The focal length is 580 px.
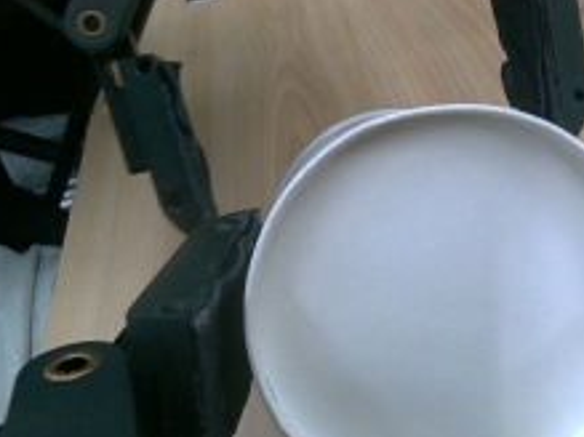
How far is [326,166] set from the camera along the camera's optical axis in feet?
0.273

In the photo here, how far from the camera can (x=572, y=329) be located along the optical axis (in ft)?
0.256

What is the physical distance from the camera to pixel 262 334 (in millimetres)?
84

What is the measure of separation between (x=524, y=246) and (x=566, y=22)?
69mm

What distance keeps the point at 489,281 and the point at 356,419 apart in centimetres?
2.7

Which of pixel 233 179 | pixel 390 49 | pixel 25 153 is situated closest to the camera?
pixel 233 179

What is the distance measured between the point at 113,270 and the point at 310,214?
0.736 ft

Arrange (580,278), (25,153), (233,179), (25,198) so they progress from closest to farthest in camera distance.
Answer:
1. (580,278)
2. (233,179)
3. (25,198)
4. (25,153)

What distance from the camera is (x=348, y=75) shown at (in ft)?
1.073

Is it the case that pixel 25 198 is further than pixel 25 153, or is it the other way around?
pixel 25 153

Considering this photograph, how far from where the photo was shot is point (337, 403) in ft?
0.270

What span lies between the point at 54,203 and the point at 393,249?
375 millimetres

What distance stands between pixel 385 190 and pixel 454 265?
0.58 inches

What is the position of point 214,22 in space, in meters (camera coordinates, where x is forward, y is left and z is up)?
(0.407, 0.051, 0.134)

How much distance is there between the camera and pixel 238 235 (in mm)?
95

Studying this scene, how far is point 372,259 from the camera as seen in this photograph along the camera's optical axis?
8.3cm

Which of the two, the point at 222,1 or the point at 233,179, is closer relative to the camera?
the point at 233,179

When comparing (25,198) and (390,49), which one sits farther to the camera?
(25,198)

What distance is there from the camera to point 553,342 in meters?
0.078

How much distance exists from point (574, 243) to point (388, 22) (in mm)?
297

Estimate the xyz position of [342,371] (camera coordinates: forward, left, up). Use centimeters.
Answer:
(8.3, -0.7, -2.2)

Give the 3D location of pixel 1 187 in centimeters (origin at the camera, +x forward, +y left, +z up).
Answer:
(40.7, 18.6, 2.0)

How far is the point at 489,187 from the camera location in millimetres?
80
